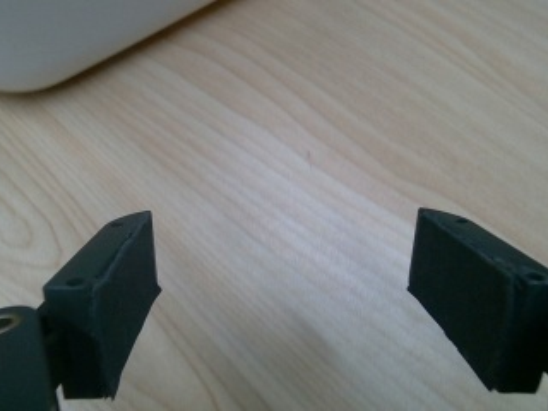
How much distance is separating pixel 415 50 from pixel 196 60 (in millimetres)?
124

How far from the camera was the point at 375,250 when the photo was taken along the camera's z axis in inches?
6.00

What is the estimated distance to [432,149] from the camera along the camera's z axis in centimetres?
18.3

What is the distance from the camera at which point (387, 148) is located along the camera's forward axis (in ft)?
0.586

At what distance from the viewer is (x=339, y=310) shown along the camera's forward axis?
0.453ft

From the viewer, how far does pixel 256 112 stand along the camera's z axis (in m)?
0.175

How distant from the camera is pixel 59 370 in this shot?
6.2 centimetres

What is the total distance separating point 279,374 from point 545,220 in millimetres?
140

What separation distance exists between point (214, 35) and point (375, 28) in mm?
95

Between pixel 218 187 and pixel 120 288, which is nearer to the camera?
pixel 120 288

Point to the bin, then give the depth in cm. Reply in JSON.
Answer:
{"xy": [36, 40], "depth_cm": 14.0}

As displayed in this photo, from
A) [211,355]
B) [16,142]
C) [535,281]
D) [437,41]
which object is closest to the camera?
[535,281]

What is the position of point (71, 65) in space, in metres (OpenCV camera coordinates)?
(-0.088, -0.061, 0.156)

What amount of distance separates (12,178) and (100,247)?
93mm

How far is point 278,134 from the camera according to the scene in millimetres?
171

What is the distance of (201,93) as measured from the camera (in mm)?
175

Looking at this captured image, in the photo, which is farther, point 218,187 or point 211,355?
point 218,187

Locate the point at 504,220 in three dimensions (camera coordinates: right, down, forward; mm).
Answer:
(102, 6, 171)
